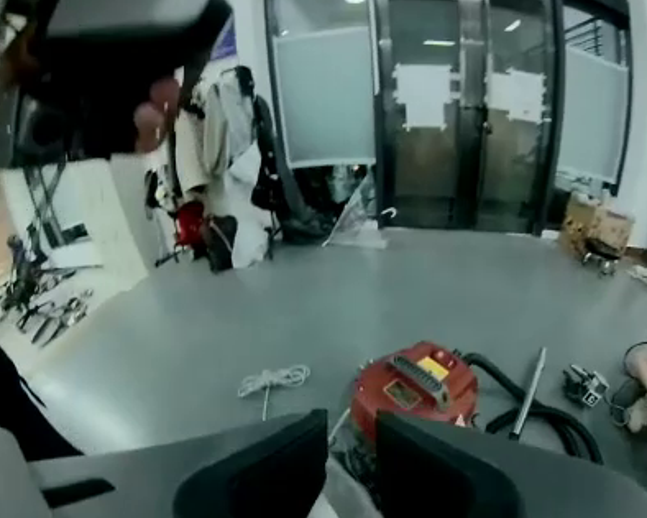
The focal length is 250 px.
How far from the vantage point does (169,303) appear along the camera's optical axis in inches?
64.70

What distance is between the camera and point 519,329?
1.04 m

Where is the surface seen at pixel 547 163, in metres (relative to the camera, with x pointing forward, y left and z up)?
(1.784, -2.072, 0.969)

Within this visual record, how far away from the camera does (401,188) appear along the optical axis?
2336mm

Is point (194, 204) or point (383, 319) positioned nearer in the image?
point (383, 319)

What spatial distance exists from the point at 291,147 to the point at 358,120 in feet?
2.27

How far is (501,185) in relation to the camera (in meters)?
2.04

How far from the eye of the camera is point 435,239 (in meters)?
2.19

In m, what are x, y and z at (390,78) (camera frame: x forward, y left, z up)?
(1.900, -0.542, 1.580)

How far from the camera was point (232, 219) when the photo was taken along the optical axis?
77.41 inches

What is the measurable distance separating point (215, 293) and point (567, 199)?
10.969 ft

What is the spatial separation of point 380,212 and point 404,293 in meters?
1.17

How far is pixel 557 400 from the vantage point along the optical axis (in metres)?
0.65

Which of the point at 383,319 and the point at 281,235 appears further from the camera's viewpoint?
the point at 281,235

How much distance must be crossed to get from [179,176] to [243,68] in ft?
3.13

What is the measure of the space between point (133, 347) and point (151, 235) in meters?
1.62

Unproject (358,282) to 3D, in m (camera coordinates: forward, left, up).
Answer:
(1.645, -0.236, -0.153)

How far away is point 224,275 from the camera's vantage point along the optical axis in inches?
76.11

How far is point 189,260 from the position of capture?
90.43 inches

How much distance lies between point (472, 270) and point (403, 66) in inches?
70.73
